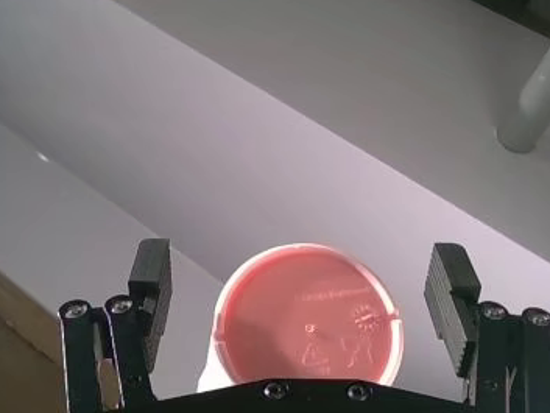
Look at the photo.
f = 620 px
With the point at x=142, y=376 set to zero depth, the point at x=491, y=254 sits at 0.563 m.
From the lens, the point at x=393, y=172 is about 0.699 m away.
The direct distance between the point at x=348, y=237 and the point at x=142, y=376 works out to 0.719 m.
